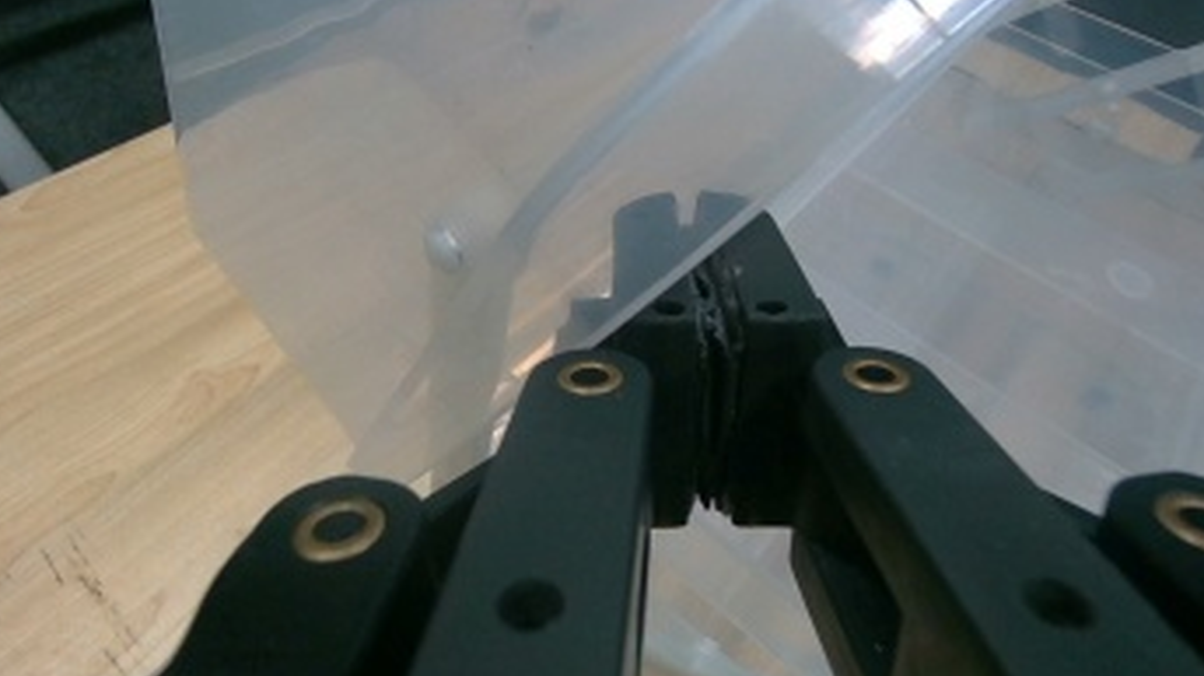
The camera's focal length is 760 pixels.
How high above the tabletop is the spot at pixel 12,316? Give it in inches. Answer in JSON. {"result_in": 0.0}
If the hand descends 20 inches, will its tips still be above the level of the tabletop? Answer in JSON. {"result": false}
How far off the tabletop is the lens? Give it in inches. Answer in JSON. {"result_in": 11.8}
